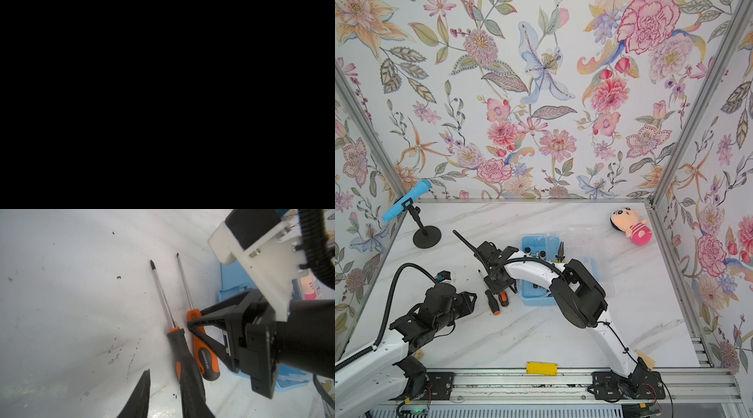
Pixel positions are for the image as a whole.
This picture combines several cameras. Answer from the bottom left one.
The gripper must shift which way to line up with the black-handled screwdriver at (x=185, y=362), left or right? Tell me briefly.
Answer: The black-handled screwdriver at (x=185, y=362)? right.
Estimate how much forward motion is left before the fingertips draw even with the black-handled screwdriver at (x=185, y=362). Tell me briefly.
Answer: The black-handled screwdriver at (x=185, y=362): 4.3 cm.
